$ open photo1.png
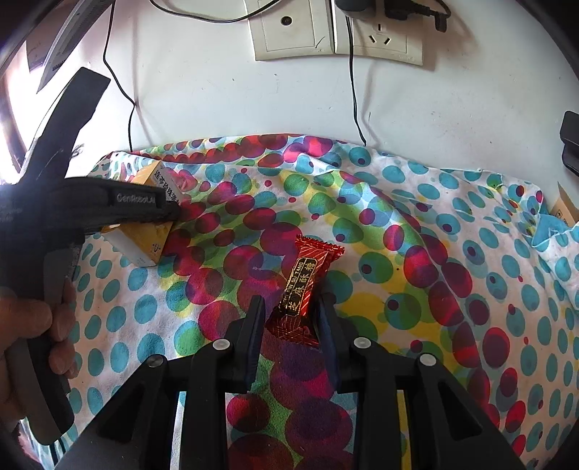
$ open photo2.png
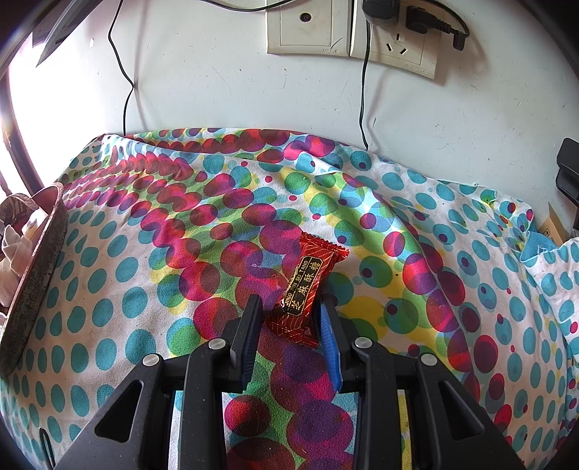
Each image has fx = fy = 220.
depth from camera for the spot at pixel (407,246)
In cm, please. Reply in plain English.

Maybe 13.9 cm.

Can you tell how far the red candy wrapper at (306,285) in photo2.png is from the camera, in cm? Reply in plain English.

Looks like 11.7 cm.

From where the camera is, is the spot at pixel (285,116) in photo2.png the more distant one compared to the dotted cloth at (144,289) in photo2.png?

Yes.

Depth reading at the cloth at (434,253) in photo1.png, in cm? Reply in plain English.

I'd estimate 14.0 cm.

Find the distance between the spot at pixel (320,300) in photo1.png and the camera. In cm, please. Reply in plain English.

Roughly 11.1 cm.

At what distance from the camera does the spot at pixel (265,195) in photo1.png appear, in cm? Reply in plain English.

Roughly 20.2 cm.

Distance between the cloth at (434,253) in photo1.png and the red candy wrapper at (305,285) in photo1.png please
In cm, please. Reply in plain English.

That's roughly 10.2 cm.

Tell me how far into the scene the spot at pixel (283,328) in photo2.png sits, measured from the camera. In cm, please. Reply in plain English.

That's 10.9 cm.

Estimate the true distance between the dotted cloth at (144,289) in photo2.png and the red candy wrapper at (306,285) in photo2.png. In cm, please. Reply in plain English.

11.5 cm

